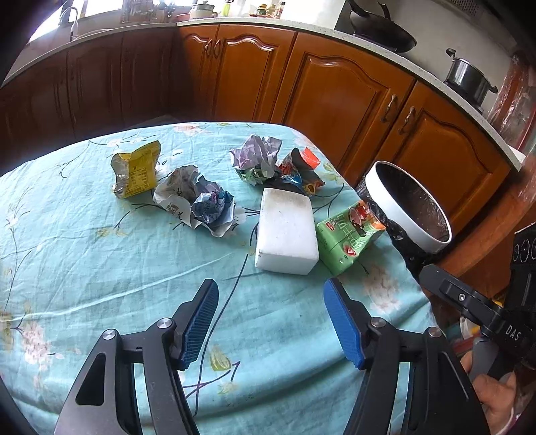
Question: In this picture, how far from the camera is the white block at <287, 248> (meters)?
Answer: 0.18 meters

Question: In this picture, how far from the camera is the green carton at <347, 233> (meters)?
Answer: 0.20 meters

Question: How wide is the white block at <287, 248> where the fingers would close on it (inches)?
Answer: 2 inches

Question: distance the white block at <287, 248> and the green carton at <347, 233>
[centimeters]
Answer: 7 centimeters

